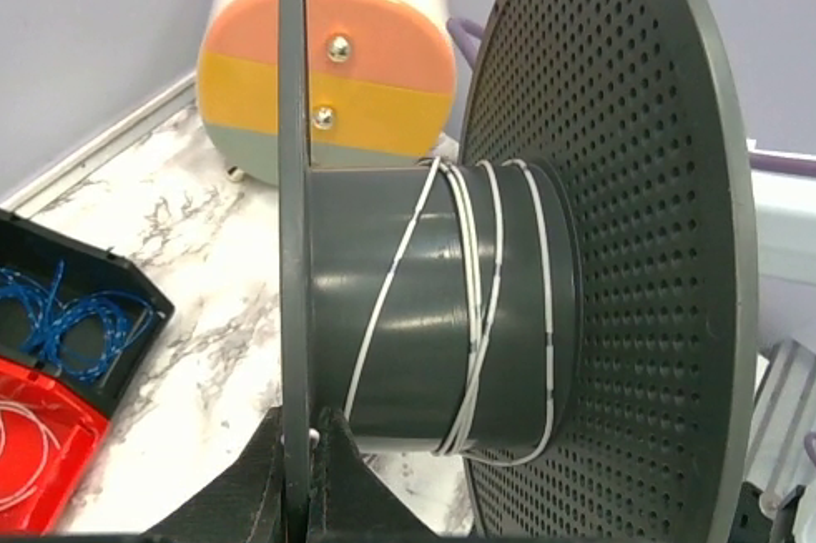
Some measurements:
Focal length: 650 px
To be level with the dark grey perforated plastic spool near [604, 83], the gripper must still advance 5 cm.
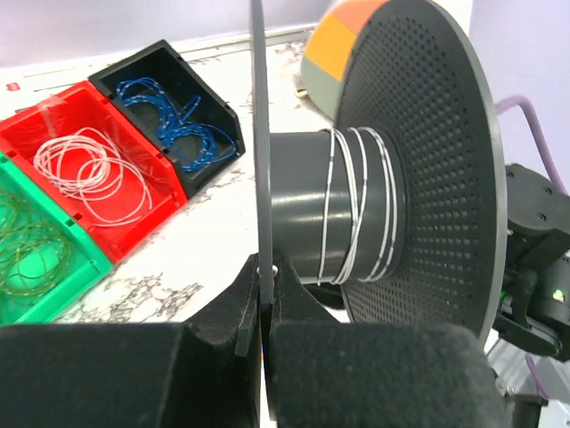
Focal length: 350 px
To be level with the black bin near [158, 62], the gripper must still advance 38 cm.
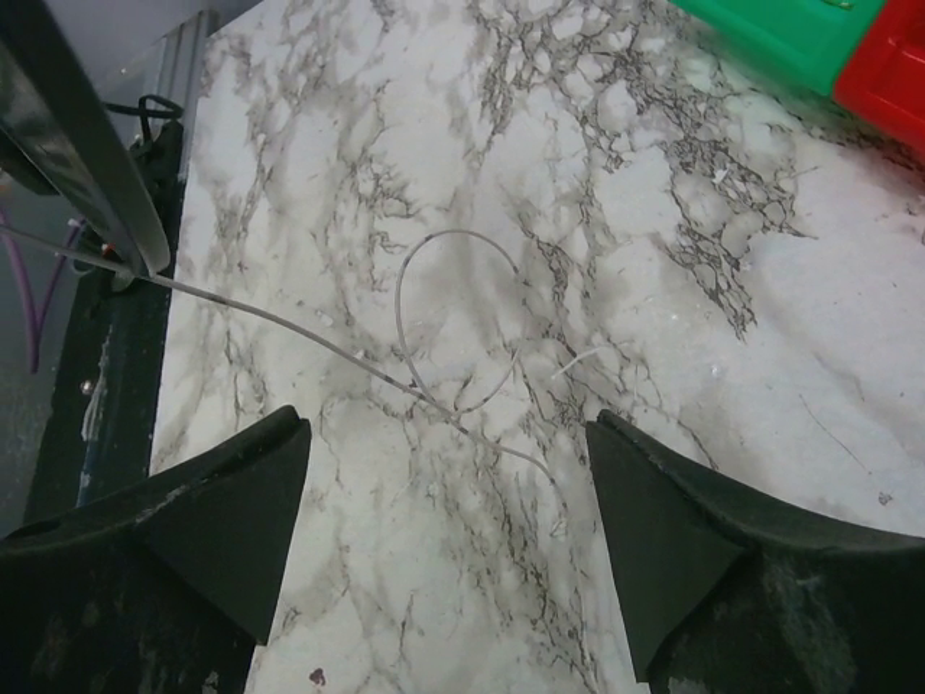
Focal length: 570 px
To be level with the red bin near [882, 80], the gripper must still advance 15 cm.
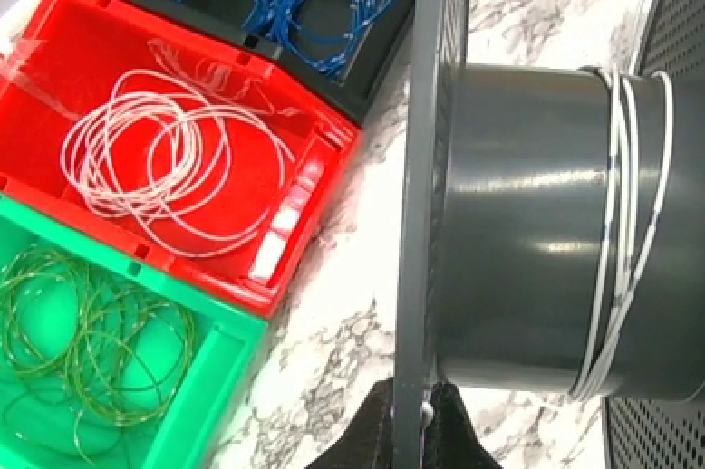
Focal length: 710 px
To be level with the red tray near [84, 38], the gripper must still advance 30 cm.
